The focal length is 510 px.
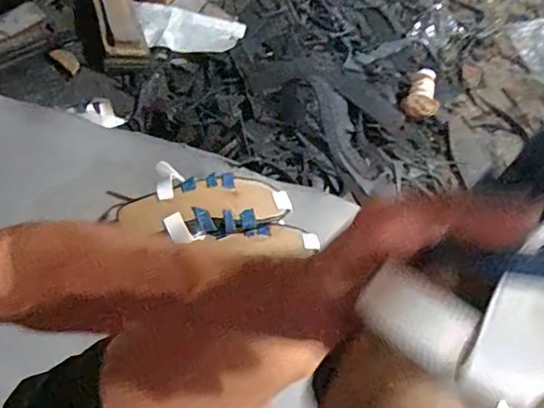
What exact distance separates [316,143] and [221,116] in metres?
0.182

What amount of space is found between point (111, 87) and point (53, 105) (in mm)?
121

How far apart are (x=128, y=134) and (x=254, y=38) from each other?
384mm

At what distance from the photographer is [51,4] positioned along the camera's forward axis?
3.245 ft

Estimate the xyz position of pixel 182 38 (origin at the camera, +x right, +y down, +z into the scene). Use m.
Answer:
(-0.193, -0.356, 1.084)

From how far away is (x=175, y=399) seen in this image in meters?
0.403

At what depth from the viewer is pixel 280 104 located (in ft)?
3.214

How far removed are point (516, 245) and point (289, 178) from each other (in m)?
0.686

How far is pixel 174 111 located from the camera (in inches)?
37.59

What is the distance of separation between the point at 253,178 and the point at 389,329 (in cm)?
60.9

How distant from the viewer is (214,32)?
3.610 feet

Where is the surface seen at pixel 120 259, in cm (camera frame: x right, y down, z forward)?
(-10.2, 3.7, 34.0)

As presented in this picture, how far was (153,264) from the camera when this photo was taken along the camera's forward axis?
330 mm

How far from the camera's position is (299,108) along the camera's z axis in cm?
97.6

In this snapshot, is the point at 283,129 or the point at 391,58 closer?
the point at 283,129

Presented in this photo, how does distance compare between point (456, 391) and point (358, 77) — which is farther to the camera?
point (358, 77)

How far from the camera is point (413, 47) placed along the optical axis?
3.921ft

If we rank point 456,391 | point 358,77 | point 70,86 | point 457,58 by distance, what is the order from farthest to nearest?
point 457,58 > point 358,77 > point 70,86 > point 456,391

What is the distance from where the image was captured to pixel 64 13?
3.225 ft

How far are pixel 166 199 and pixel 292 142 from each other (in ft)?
0.936

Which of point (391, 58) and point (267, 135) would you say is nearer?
point (267, 135)

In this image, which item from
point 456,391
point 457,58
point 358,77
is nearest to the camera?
point 456,391

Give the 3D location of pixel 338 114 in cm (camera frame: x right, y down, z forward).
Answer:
(12.5, -17.4, 98.9)
